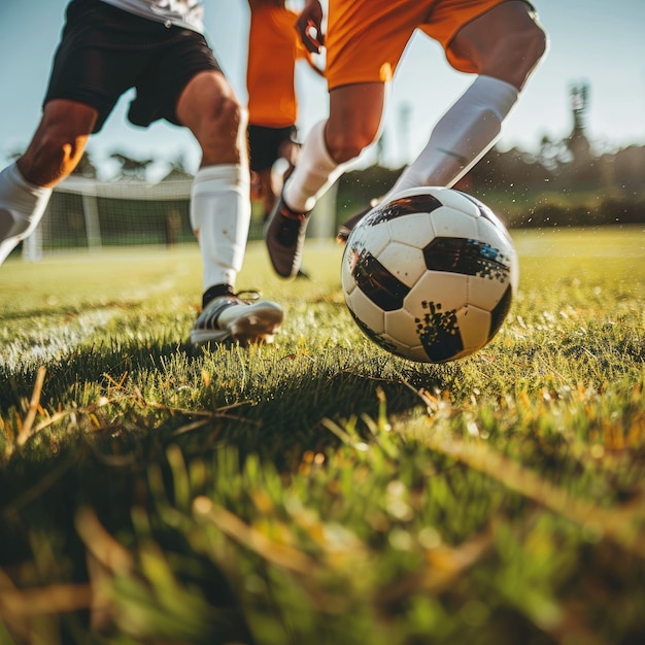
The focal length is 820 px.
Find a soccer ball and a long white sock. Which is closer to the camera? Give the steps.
Soccer ball: at (430, 275), depth ≈ 104.1 cm
Long white sock: at (461, 135), depth ≈ 137.4 cm
Comparison: 104.1 < 137.4
Answer: soccer ball
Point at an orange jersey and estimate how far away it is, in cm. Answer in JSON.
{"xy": [272, 66], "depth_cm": 270.7}
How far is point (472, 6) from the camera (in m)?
1.408
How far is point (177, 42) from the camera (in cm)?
141.7
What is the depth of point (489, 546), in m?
0.681
